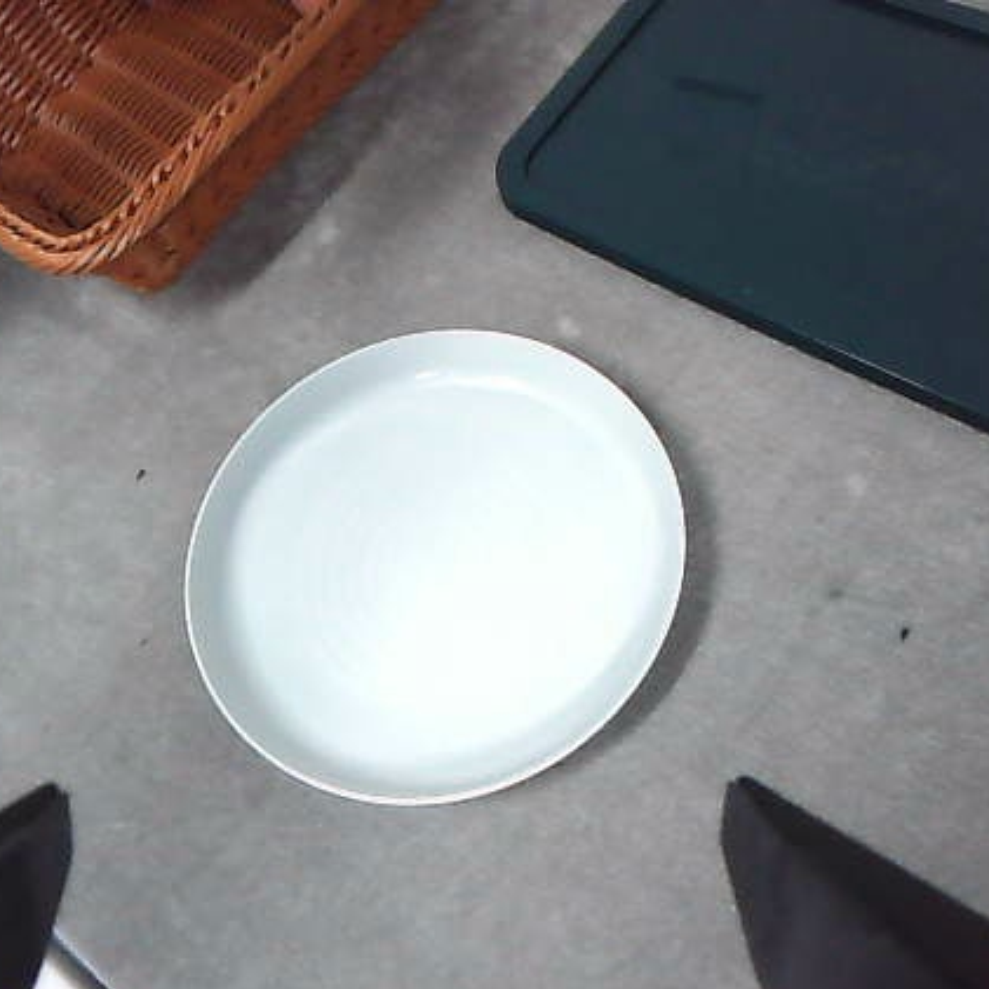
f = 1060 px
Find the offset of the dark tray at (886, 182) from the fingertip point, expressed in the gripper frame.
right 0.19 m; up 0.06 m; forward 0.33 m
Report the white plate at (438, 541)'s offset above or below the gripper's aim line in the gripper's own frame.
down 0.07 m
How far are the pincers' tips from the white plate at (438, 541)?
roughly 0.28 m
